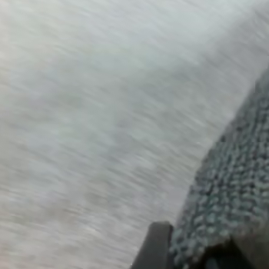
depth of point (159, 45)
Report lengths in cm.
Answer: 20.4 centimeters, roughly.
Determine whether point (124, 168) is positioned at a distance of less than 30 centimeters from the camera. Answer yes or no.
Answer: yes
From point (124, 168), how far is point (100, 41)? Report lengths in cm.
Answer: Somewhere around 5.6 centimeters.
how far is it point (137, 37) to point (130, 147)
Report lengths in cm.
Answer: The distance is about 4.8 centimeters.
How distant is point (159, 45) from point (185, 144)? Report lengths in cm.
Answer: I get 4.5 centimeters.
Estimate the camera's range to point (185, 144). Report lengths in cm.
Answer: About 19.6 centimeters.
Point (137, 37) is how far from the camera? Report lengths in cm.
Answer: The depth is 20.5 centimeters.
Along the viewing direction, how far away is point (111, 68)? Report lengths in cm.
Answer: Estimated at 20.4 centimeters.
